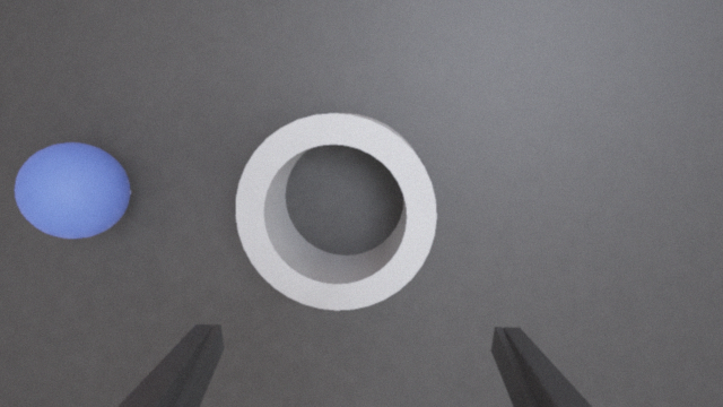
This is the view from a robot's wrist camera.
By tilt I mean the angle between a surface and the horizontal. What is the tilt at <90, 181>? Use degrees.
56°
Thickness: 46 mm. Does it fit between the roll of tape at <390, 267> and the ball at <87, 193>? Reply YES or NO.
YES
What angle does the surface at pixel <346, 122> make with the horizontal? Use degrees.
0°
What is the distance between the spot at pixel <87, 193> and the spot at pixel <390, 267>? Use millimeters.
169 mm
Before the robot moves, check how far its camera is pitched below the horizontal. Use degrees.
77°
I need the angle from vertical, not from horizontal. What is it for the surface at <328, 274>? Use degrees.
0°
